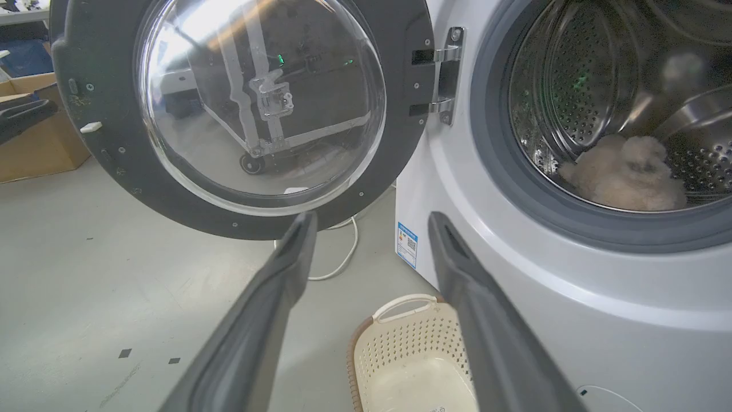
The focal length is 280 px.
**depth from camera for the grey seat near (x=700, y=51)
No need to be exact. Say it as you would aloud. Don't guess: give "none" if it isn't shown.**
none

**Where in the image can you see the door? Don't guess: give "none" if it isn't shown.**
(x=103, y=115)

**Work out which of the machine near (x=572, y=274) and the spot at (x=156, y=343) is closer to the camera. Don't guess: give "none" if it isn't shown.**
The machine near (x=572, y=274).

